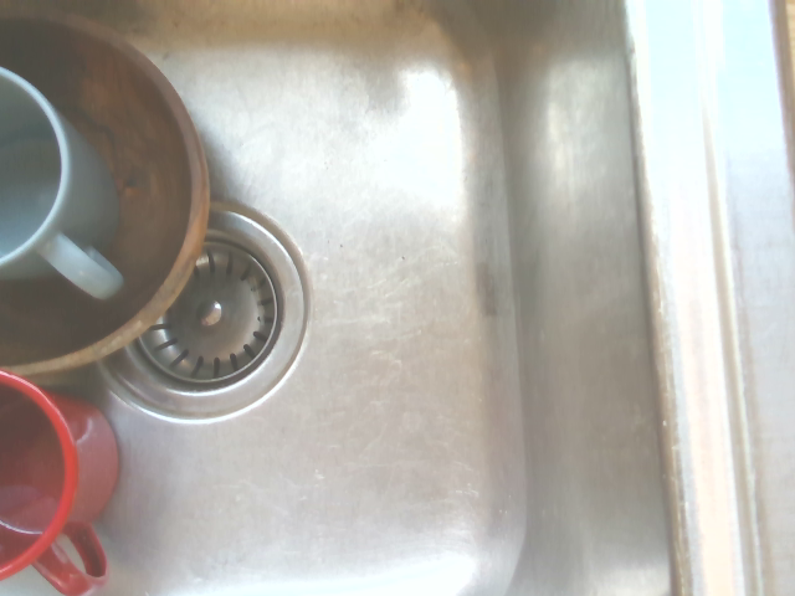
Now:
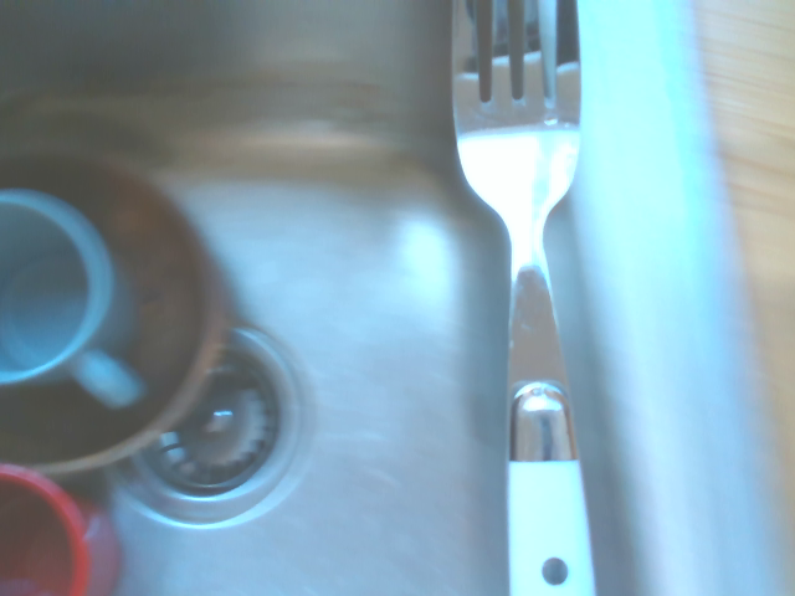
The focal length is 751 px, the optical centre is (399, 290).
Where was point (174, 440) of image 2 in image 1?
[170, 331]
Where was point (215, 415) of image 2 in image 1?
[212, 307]
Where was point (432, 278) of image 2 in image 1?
[439, 146]
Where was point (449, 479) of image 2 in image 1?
[463, 362]
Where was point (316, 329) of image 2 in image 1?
[313, 208]
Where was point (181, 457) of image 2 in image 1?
[179, 348]
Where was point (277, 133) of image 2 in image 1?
out of view
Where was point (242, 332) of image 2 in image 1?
[236, 215]
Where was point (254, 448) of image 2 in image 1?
[252, 340]
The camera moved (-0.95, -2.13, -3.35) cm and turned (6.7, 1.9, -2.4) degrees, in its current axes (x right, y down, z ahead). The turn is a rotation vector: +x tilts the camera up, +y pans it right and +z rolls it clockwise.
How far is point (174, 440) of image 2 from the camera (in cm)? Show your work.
Match in image 1: (170, 331)
Lens distortion: small
Without the rotation = (170, 331) rotated by (-6.7, -1.9, 2.4) degrees = (136, 411)
Parallax in x = 136 - 174 = -38 px
Pixels from centre = 136 - 399 = -263 px
Depth = (focal length * move right - pixels from centre * move ahead) / parallax = (751 * (-0.95) - (-263) * (-3.35)) / (-38) = (-713.45 - 881.05) / (-38) = -1594.5 / (-38) = 42.0 cm
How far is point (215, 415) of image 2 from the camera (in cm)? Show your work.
Match in image 1: (212, 307)
Lens distortion: small
Without the rotation = (212, 307) rotated by (-6.7, -1.9, 2.4) degrees = (181, 387)
Parallax in x = 181 - 215 = -34 px
Pixels from centre = 181 - 399 = -218 px
Depth = (focal length * move right - pixels from centre * move ahead) / parallax = (751 * (-0.95) - (-218) * (-3.35)) / (-34) = (-713.45 - 730.3) / (-34) = -1443.75 / (-34) = 42.5 cm
